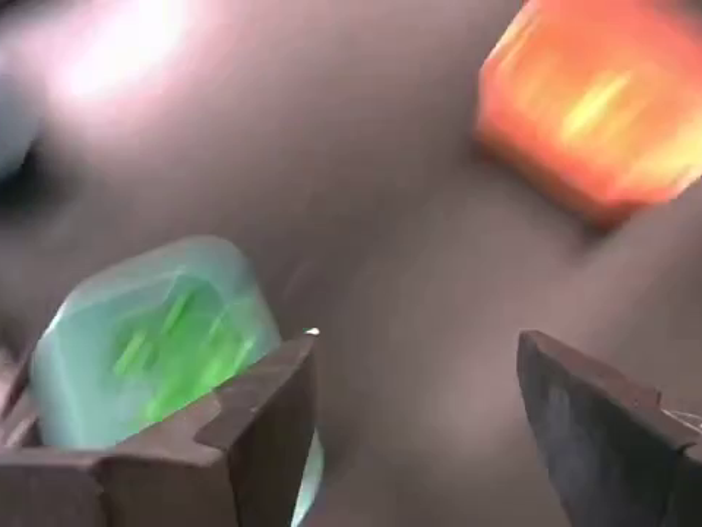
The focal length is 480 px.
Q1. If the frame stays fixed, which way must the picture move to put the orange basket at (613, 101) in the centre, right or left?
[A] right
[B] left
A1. [B]

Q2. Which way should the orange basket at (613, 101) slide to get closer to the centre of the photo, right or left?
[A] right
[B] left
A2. [B]

